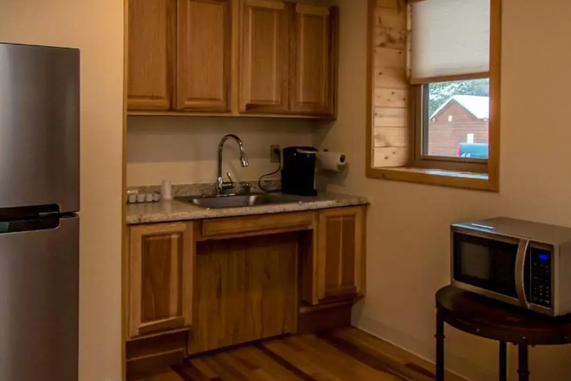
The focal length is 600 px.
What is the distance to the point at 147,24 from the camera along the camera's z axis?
130 inches

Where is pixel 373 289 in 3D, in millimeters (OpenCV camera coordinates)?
(567, 640, 3858)

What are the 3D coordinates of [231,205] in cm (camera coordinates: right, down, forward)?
(-36, 10, 391)

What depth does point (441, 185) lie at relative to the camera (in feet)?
10.8

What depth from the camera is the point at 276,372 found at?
3301 mm

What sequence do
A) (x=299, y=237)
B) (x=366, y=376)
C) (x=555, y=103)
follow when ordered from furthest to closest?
(x=299, y=237), (x=366, y=376), (x=555, y=103)

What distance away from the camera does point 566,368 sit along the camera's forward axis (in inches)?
105

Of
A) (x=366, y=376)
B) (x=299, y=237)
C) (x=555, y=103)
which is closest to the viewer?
(x=555, y=103)

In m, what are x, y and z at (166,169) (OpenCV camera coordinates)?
(-0.75, -0.14, 3.79)

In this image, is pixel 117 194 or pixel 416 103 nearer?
pixel 117 194

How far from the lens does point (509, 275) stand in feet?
7.94

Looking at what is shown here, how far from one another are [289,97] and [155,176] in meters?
1.00

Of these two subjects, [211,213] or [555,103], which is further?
[211,213]

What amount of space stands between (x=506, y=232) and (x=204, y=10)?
2.12 metres

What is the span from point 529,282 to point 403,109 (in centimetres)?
180

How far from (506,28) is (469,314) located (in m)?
1.42

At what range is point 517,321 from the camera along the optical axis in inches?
89.3

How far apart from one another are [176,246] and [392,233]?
4.35 feet

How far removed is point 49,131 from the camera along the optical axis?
1969mm

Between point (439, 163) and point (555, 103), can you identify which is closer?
point (555, 103)

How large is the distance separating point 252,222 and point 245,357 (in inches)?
32.0

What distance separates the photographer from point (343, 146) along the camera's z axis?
4058mm

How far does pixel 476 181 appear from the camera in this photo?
3069mm
